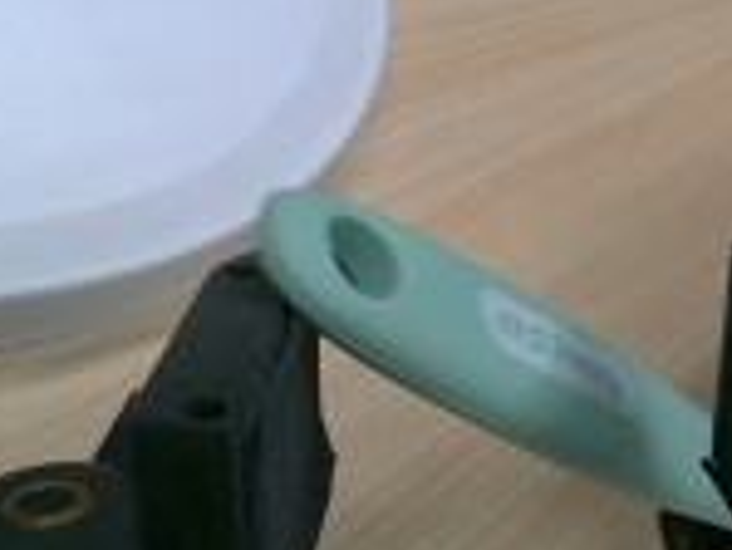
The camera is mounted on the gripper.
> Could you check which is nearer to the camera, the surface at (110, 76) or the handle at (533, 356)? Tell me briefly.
It's the handle at (533, 356).
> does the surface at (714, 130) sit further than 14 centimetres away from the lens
Yes.
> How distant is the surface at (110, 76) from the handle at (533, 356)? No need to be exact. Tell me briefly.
Around 9 centimetres.
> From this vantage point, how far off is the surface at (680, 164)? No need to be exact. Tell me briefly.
About 26 centimetres from the camera.
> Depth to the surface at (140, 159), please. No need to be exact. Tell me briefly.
Estimated at 17 centimetres.
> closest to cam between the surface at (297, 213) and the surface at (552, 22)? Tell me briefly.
I'd say the surface at (297, 213).
